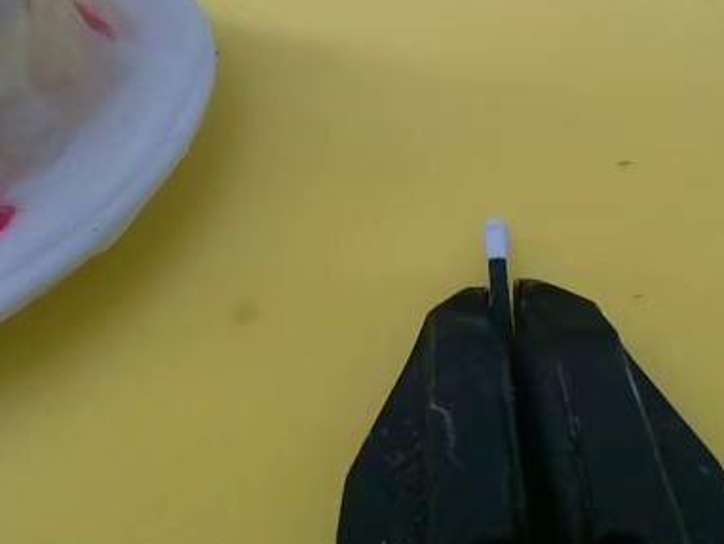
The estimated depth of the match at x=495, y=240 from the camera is 4.2 in.
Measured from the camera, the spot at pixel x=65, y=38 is 4.3 in away.
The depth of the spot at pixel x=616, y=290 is 4.0 in.
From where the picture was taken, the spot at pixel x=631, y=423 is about 2.7 in away.
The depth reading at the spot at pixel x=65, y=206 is 4.0 in.
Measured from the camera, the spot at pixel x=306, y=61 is 5.5 in away.
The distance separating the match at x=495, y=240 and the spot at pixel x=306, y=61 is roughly 2.3 in.
